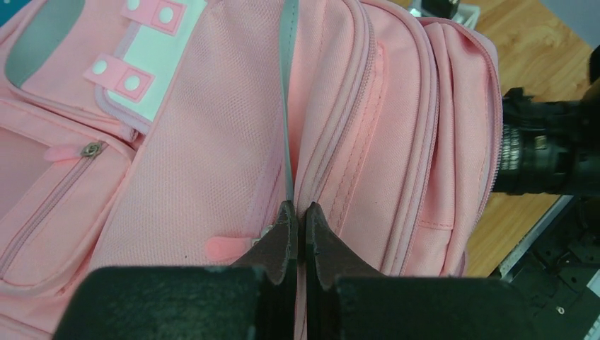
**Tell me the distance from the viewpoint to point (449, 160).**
It's about 14.8cm away.

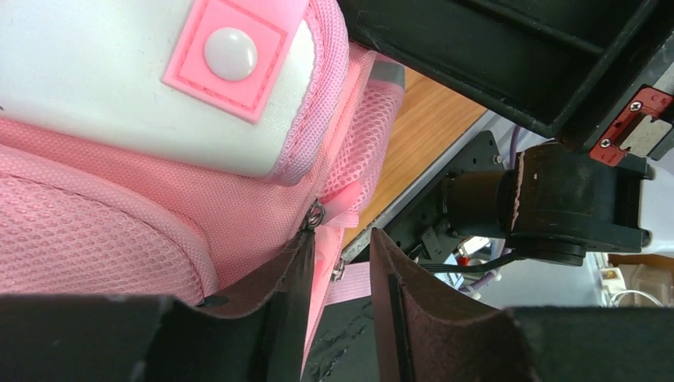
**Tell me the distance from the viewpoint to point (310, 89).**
It's about 10.3cm away.

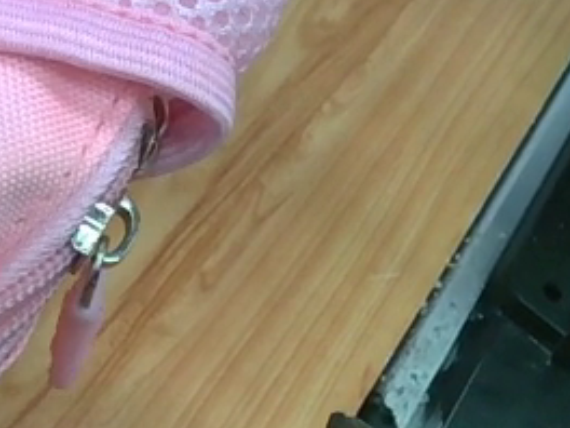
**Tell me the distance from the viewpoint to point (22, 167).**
It's about 10.8cm away.

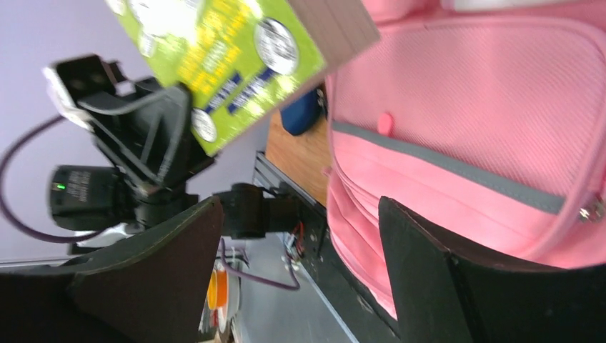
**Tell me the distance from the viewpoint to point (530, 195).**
It's about 16.6cm away.

